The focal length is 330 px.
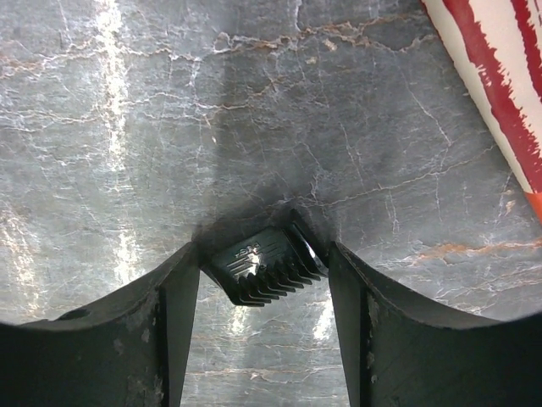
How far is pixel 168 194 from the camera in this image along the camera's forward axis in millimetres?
136

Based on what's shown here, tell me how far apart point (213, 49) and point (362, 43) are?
4.8 centimetres

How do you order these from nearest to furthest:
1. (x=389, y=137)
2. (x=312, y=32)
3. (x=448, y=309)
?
(x=448, y=309)
(x=312, y=32)
(x=389, y=137)

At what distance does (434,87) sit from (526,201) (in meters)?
0.071

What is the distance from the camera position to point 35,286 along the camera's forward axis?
164mm

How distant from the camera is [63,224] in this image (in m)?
0.143

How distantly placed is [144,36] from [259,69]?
1.47 inches

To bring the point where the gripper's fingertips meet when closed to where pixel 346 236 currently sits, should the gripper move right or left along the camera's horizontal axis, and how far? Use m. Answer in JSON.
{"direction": "right", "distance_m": 0.037}

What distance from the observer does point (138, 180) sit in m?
0.132

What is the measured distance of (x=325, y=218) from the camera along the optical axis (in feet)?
0.472

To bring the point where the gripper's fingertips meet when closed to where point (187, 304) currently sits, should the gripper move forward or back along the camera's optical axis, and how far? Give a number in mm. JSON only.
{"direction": "back", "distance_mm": 32}

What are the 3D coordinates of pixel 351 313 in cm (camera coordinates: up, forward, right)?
(-3.4, 10.3, 2.6)

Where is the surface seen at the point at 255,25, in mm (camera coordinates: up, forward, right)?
(55, 102, -4)

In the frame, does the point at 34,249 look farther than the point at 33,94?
Yes

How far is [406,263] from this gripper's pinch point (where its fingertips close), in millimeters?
70

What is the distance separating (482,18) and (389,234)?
0.289 ft

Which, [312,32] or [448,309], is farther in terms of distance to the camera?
[312,32]

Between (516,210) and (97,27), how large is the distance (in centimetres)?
17.6

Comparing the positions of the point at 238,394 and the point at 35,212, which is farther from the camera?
the point at 238,394

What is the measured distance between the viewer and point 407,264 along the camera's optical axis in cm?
16.0

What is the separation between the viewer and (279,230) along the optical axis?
14.2 cm

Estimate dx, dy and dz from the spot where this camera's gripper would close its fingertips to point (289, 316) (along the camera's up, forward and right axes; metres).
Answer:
(-0.041, 0.032, 0.013)

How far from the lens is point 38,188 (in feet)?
0.435

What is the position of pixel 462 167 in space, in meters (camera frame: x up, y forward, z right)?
(0.015, 0.131, 0.077)

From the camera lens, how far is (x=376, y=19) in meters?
0.101

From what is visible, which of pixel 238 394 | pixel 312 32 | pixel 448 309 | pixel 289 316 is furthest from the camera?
pixel 238 394

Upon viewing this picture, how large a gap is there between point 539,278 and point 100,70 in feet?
0.717
